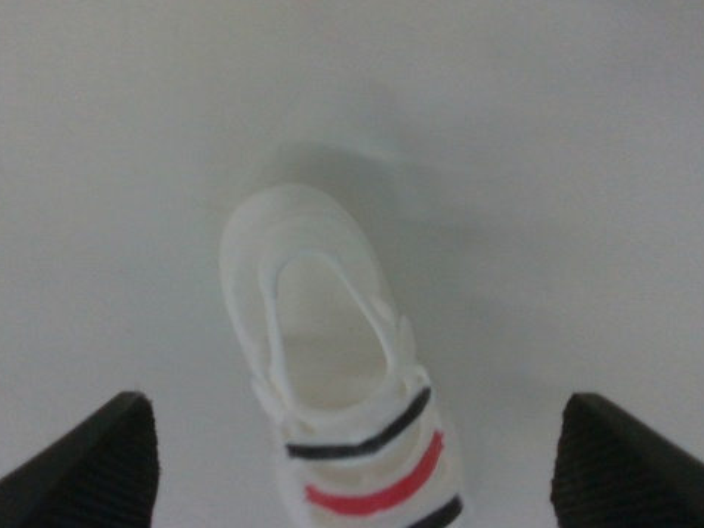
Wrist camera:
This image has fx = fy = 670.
Measure how far the shoe at pixel x=368, y=459 is from the gripper's fingertips. Measure in centimetres. Just the number.
6.4

